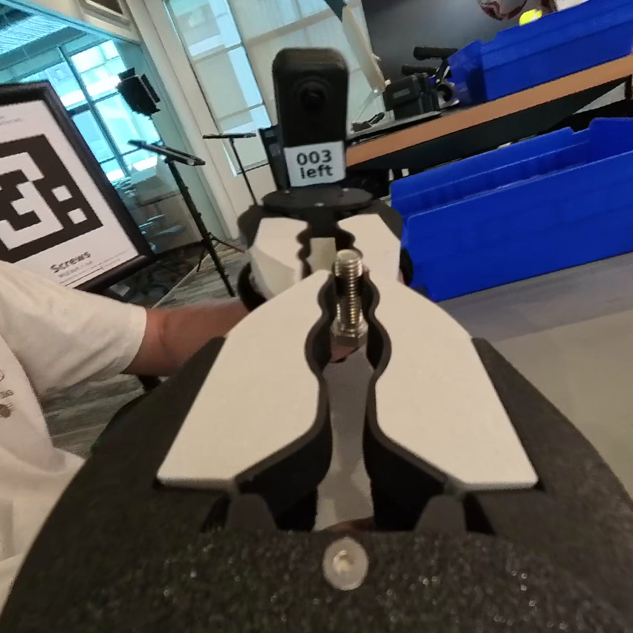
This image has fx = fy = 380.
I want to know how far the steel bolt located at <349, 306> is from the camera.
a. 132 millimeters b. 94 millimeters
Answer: a
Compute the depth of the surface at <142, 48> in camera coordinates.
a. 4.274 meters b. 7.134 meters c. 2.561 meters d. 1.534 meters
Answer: a
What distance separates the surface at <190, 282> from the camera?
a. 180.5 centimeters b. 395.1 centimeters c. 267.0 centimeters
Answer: b
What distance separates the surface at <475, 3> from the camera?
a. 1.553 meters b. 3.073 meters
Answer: b
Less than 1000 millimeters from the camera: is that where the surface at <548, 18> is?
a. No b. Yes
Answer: b
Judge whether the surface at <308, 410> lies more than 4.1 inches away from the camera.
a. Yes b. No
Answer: b
